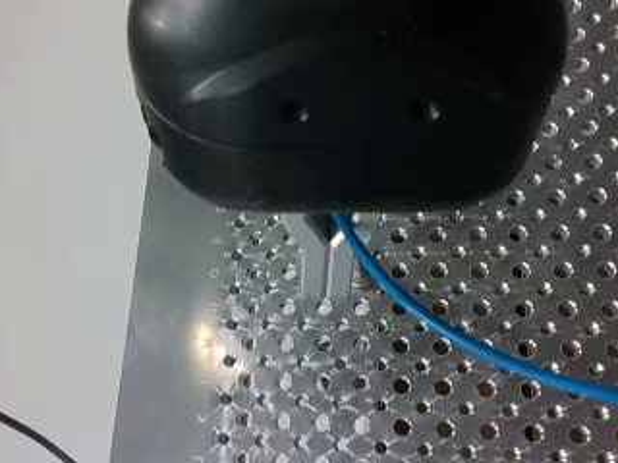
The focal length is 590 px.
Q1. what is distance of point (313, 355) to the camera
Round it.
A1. In this image, the depth of point (313, 355) is roughly 31 cm.

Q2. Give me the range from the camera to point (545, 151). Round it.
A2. Point (545, 151) has a depth from the camera of 33 cm.

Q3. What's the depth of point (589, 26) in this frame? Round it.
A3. In camera coordinates, point (589, 26) has a depth of 35 cm.

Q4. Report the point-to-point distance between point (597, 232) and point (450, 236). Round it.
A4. The vector from point (597, 232) to point (450, 236) has a length of 7 cm.

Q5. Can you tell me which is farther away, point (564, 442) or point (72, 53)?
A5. In this photo, of point (564, 442) and point (72, 53), the more distant one is point (72, 53).

